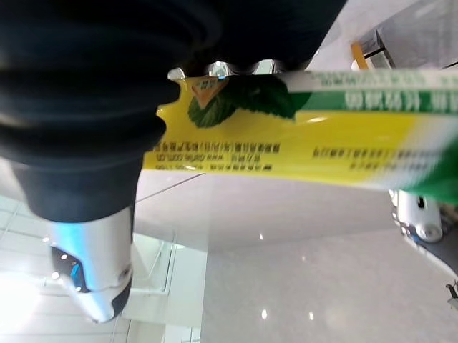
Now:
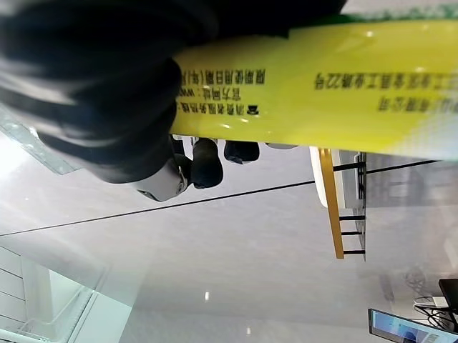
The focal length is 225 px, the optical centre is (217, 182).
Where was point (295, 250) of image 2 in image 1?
hidden
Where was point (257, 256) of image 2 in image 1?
[311, 183]
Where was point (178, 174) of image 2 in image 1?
on the gripper
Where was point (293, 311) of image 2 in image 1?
[346, 223]
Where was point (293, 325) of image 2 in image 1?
[348, 236]
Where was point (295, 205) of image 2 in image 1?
hidden
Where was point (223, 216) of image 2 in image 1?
hidden
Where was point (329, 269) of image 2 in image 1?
hidden
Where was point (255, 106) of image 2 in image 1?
moved
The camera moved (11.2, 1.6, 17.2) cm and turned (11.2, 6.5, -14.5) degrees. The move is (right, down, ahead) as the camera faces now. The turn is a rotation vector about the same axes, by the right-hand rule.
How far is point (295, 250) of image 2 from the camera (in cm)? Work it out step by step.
Match in image 1: hidden, so can't triangulate
Depth ~ 72.3 cm
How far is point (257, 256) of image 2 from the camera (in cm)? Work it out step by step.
Match in image 1: (311, 183)
Lens distortion: small
Without the rotation = (311, 183) rotated by (-11.2, -6.5, 14.5) degrees = (276, 247)
Parallax in x = 276 - 257 = 19 px
Pixels from centre = 276 - 217 = 59 px
Depth = (focal length * move right - pixels from centre * move ahead) / parallax = (225 * 11.2 - 59 * 17.2) / 19 = (2520 - 1014.8) / 19 = 1505.2 / 19 = 79.2 cm
